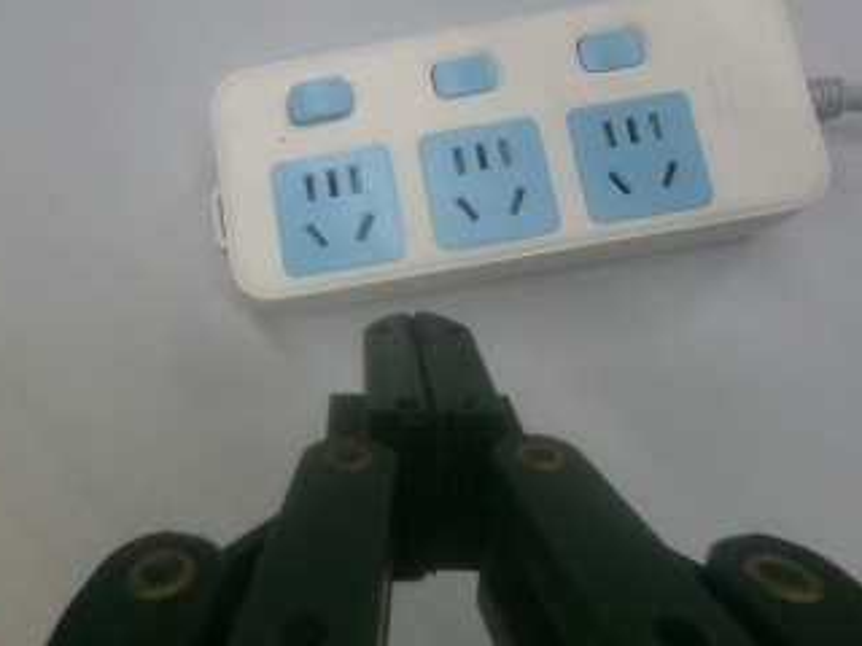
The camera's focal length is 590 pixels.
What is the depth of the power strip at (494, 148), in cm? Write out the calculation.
Physical span ≈ 16.6 cm
Edge pixels: (217, 195), (807, 96)
Apparent span = √((807 - 217)² + (195 - 96)²) = 598 px
Depth = focal length × physical span / apparent span = 590 × 16.6 / 598 = 16.4 cm
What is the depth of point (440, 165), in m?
0.163
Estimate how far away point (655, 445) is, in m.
0.179
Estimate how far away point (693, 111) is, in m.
0.161
